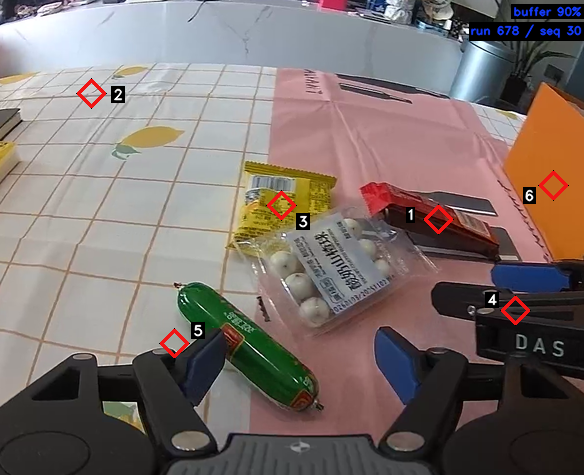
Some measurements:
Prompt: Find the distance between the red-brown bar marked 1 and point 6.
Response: 170 mm

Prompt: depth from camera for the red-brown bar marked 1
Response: 224 mm

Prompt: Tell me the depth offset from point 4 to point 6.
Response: 163 mm

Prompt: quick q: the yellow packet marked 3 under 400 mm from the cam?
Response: yes

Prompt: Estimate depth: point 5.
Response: 175 mm

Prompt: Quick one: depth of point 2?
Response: 360 mm

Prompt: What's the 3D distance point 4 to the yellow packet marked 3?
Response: 161 mm

